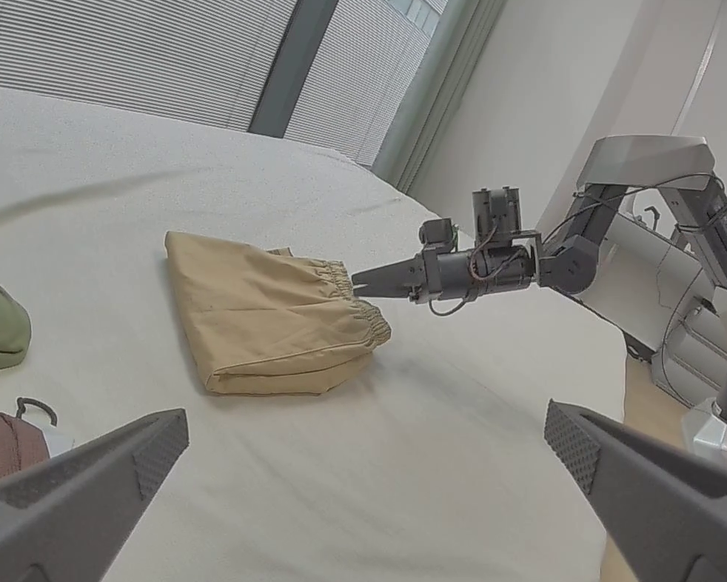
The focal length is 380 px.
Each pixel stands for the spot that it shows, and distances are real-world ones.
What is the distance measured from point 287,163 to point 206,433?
1.008 m

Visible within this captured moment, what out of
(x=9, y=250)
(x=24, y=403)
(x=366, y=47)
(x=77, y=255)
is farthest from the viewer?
(x=366, y=47)

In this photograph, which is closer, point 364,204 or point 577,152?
point 364,204

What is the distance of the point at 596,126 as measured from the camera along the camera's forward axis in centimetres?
184.6

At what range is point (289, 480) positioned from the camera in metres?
0.319

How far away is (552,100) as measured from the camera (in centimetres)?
179.9

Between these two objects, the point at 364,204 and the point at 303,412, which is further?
the point at 364,204

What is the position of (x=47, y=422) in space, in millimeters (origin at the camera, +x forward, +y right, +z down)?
(246, -244, 113)

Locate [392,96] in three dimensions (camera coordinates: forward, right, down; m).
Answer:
(1.893, 0.159, -1.042)

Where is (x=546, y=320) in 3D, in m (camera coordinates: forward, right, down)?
(0.919, 0.458, 0.084)

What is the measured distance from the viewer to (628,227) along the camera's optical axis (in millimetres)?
2024

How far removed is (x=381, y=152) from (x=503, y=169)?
70.3 centimetres

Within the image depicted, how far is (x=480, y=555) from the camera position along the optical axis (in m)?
0.320

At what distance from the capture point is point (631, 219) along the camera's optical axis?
2.026 meters

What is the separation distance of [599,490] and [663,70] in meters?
3.038

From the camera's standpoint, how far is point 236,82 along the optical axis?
4.404 ft

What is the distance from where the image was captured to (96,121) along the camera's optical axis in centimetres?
77.1

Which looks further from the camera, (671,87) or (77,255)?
(671,87)

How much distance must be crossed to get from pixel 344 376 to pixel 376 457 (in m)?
0.100

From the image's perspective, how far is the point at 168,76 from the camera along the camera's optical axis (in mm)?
1129

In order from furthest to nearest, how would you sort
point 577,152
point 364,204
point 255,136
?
point 577,152 > point 255,136 > point 364,204

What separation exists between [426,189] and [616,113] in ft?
4.533

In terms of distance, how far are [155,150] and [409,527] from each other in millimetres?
872
